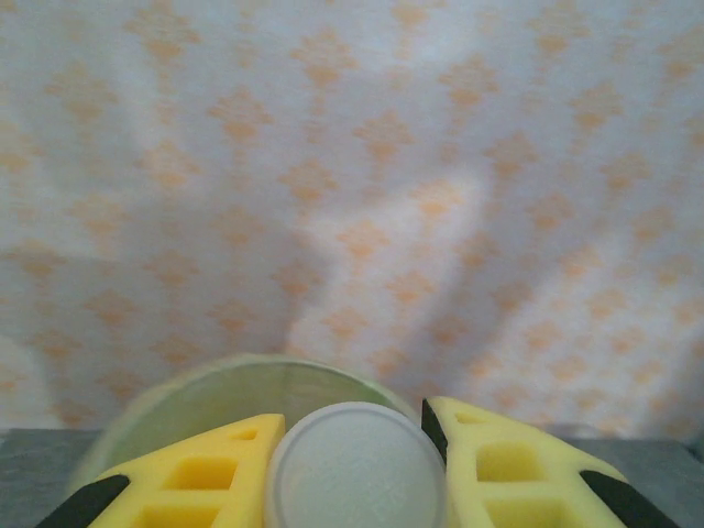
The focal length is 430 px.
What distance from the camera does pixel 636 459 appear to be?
73.4 cm

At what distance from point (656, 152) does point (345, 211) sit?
0.357m

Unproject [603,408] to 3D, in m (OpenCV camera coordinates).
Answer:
(0.432, 0.242, 0.722)

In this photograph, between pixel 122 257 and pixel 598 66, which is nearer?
pixel 598 66

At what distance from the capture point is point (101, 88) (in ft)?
1.280

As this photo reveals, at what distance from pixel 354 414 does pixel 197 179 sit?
0.413m

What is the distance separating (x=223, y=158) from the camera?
43.6cm

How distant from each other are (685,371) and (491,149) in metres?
0.547

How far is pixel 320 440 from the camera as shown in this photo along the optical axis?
73 mm

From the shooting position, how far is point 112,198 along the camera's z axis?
444 mm

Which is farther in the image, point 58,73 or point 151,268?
point 151,268

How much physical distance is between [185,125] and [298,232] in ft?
0.521

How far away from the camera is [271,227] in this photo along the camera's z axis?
481mm

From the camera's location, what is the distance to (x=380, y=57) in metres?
0.404

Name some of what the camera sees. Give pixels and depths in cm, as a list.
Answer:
- pale round-ended plastic bottle (359, 468): 6.7 cm

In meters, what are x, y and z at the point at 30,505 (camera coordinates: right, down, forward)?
(-0.382, 0.290, 0.518)

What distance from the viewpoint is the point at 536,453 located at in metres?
0.066

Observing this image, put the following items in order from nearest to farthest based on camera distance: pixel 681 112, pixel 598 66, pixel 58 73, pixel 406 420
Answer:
pixel 406 420, pixel 58 73, pixel 598 66, pixel 681 112
